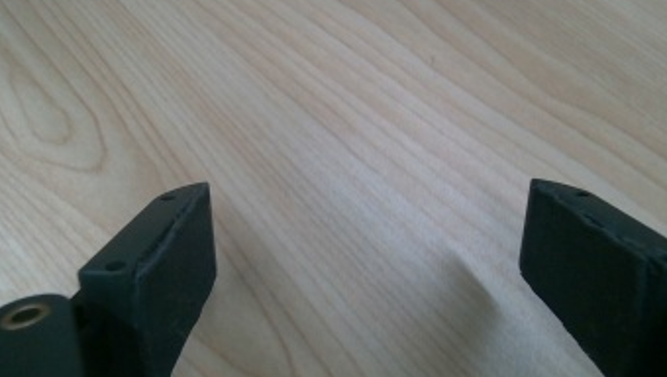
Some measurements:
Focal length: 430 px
Q: Camera distance of point (465, 114)?
A: About 13.8 centimeters.
Q: I'd like the distance from the camera to point (511, 38).
A: About 15.5 centimeters.
Q: whether point (342, 4) is farther from the viewer than point (65, 179)
A: Yes.
Q: depth check: point (571, 213) beyond point (418, 30)?
A: No.
Q: In the actual world, point (65, 179) is how far from point (418, 30)?
A: About 12.3 centimeters.
